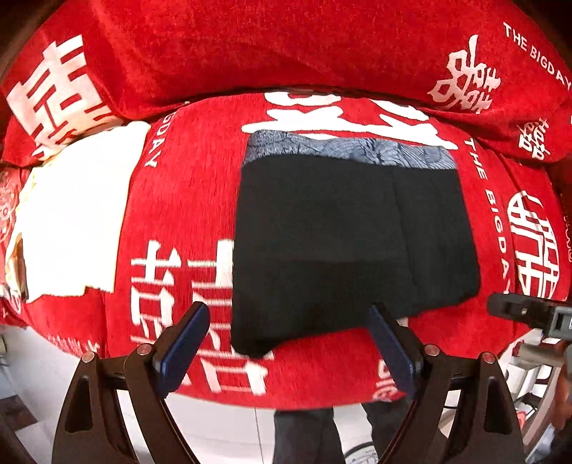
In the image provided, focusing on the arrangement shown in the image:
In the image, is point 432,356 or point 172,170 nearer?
point 432,356

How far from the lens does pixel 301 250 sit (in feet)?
0.598

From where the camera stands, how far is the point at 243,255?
185 millimetres

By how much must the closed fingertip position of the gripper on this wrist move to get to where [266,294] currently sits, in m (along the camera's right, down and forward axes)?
(-0.017, 0.009, 0.048)

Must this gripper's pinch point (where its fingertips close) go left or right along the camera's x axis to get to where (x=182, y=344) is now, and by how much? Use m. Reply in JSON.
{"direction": "left", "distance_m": 0.045}

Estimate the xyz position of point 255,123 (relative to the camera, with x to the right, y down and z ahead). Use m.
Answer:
(-0.051, -0.189, 0.309)

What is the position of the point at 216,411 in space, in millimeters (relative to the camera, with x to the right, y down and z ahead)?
(-285, 679, 656)

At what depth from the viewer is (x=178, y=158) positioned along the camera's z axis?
0.299 metres

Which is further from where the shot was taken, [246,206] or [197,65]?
[197,65]

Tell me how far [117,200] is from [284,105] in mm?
326

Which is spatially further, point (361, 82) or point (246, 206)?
point (361, 82)

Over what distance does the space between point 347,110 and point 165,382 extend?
404 mm

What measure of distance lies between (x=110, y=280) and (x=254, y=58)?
407mm

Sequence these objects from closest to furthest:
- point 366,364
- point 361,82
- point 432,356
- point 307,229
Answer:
point 432,356, point 307,229, point 366,364, point 361,82

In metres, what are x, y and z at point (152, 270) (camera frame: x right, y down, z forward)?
(-0.183, 0.038, 0.255)

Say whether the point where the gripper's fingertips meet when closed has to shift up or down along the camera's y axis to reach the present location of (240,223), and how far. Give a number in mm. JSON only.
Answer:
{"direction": "up", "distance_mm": 52}

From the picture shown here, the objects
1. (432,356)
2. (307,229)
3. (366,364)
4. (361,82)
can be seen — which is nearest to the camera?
(432,356)

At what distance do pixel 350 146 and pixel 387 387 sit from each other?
1.046 feet

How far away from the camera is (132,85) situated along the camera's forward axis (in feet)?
0.825

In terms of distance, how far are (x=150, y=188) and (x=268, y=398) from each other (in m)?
0.357

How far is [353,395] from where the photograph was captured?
0.799 ft

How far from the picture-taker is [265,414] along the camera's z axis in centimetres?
65.8

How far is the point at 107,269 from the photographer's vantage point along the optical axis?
0.260m

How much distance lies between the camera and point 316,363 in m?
0.240

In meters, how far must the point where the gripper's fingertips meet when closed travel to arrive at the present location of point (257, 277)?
0.056

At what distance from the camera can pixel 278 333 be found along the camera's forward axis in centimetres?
17.7

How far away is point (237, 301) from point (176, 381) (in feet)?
0.379
